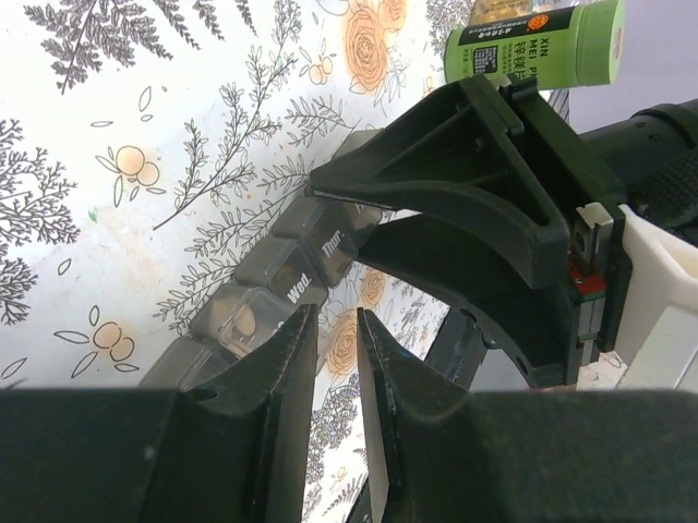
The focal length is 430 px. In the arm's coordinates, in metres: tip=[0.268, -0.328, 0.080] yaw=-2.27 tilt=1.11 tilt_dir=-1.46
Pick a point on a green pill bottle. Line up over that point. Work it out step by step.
Green pill bottle: pixel (570, 46)
Going straight down, the gripper lands at: (261, 300)
Offset right in the image: about 0.195 m
Offset up in the image: about 0.132 m
Image right, in the arm's axes = (cos(yaw), sin(yaw)) = (cos(-2.27), sin(-2.27)) = (-0.644, -0.765)
Image up, in the arm's axes = (-sin(yaw), cos(yaw)) = (0.765, -0.644)
Move = offset right * image right + offset up * image up = 0.195 * (-0.644, -0.765) + 0.132 * (0.765, -0.644) = (-0.025, -0.234) m
Target = tip + move = (0.268, -0.328) + (-0.025, -0.234) = (0.243, -0.562) m
Distance to move = sqrt((-0.025)^2 + (-0.234)^2) = 0.235 m
Lined up already (within 0.02 m)? 0.235 >= 0.02, so no
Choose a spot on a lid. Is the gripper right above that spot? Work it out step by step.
Lid: pixel (602, 26)
Going straight down, the gripper lands at: (261, 300)
Offset right in the image: about 0.195 m
Offset up in the image: about 0.140 m
Image right, in the arm's axes = (cos(yaw), sin(yaw)) = (cos(-2.27), sin(-2.27)) = (-0.644, -0.765)
Image up, in the arm's axes = (-sin(yaw), cos(yaw)) = (0.765, -0.644)
Move = offset right * image right + offset up * image up = 0.195 * (-0.644, -0.765) + 0.140 * (0.765, -0.644) = (-0.018, -0.239) m
Target = tip + move = (0.268, -0.328) + (-0.018, -0.239) = (0.250, -0.567) m
Distance to move = sqrt((-0.018)^2 + (-0.239)^2) = 0.240 m
Lined up (within 0.02 m)? 0.240 >= 0.02, so no
